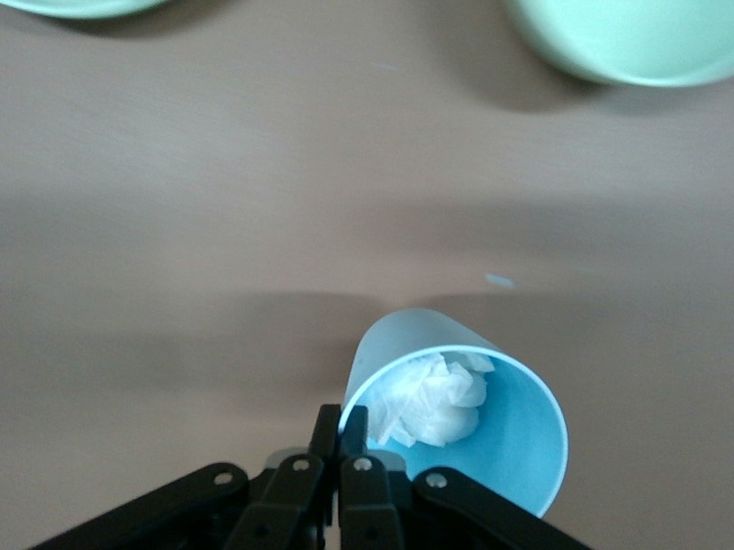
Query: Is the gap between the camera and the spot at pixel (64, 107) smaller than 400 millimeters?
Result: yep
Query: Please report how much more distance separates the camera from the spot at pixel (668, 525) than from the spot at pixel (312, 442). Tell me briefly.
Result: Approximately 164 millimeters.
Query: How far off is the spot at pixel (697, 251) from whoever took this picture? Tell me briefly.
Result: Roughly 259 millimeters from the viewpoint.
